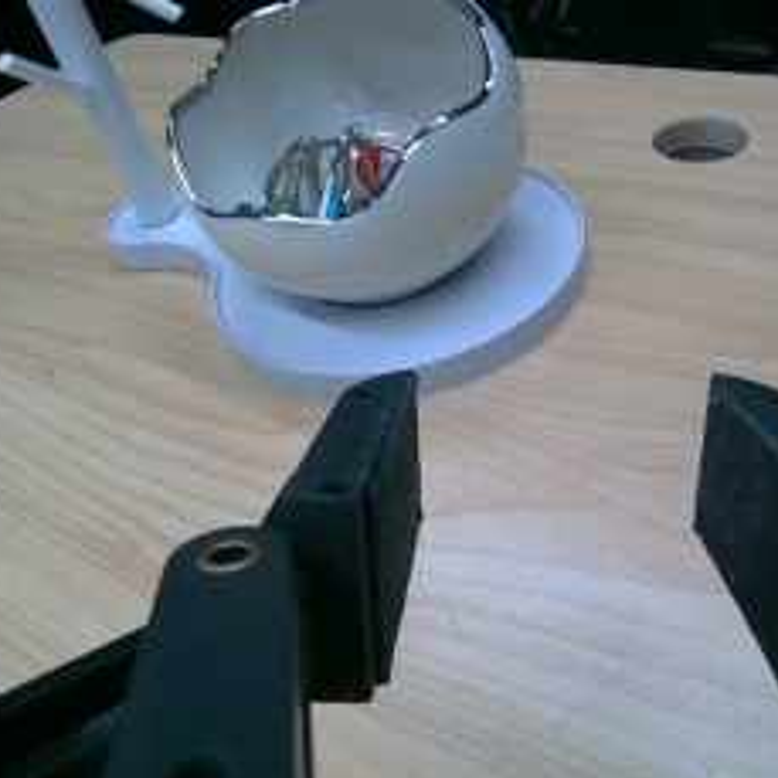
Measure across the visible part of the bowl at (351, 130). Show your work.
True span: about 13.2 cm
Edges: (171, 152), (524, 152)
Span in the image = 524 - 171 = 353 px
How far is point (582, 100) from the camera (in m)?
0.44
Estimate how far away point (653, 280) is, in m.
0.31
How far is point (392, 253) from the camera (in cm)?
25.8
